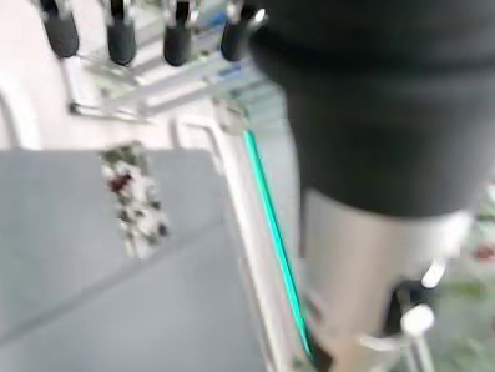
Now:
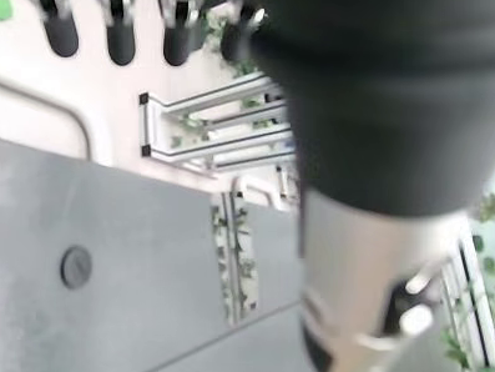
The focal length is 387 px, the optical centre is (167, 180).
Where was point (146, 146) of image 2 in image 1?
[72, 103]
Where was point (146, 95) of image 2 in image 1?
hidden
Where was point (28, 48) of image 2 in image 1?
out of view
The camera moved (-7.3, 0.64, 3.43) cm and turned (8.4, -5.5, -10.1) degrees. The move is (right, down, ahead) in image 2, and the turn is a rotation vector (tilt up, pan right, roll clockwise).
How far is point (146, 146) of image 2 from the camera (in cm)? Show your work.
In image 1: (72, 103)
Lens distortion: small
With the camera's turn undone = (72, 103) rotated by (-8.4, 5.5, 10.1) degrees = (121, 150)
Shift in x = 121 - 146 = -25 px
Pixels from centre = 121 - 167 = -46 px
Depth = (focal length * move right - pixels from centre * move ahead) / shift = (387 * (-7.3) - (-46) * 3.43) / (-25) = (-2825.1 - (-157.78)) / (-25) = -2667.32 / (-25) = 106.7 cm
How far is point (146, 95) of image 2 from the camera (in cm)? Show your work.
In image 1: hidden, so can't triangulate
Depth: about 110.3 cm
